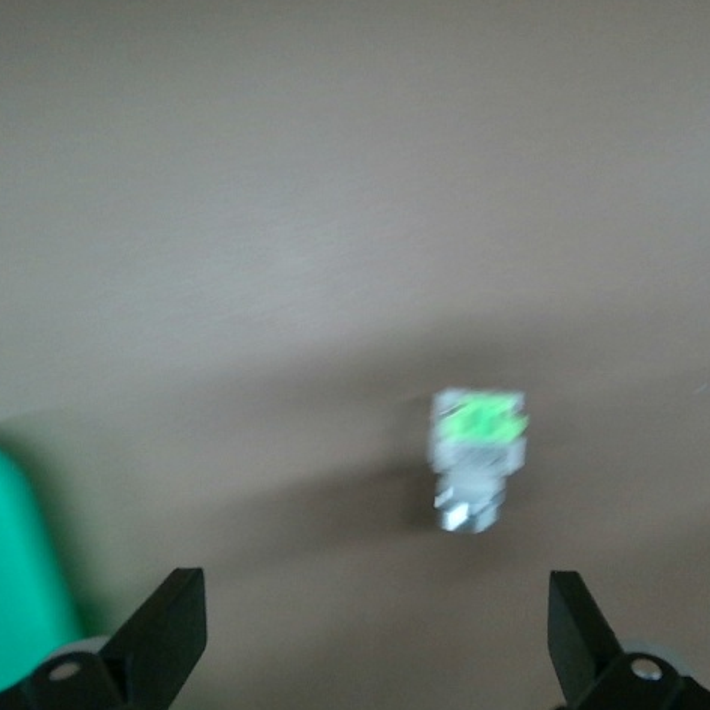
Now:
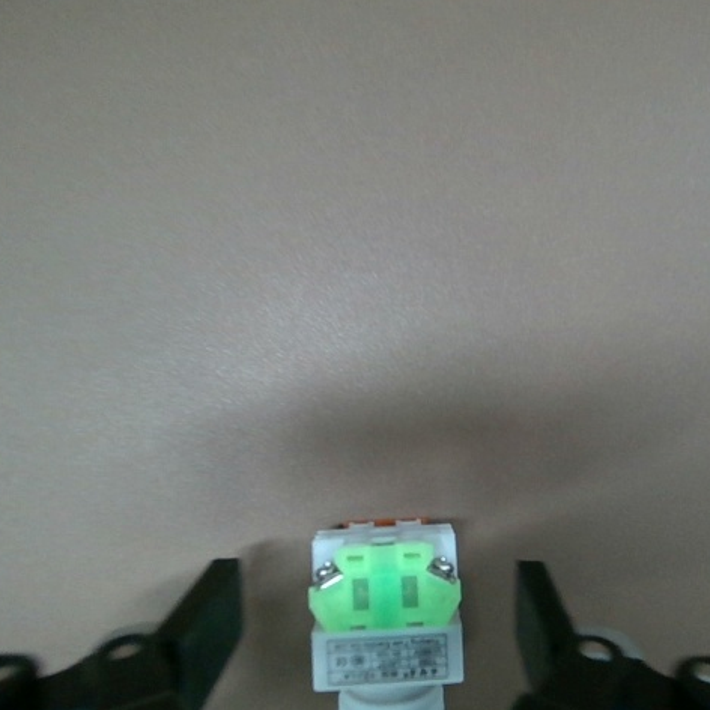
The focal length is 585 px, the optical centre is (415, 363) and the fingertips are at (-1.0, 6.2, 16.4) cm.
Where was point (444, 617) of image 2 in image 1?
[509, 439]
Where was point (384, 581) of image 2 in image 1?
[480, 417]
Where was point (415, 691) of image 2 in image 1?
[490, 475]
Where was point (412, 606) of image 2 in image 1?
[493, 432]
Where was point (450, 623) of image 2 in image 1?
[511, 443]
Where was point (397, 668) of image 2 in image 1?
[483, 462]
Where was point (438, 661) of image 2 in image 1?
[503, 461]
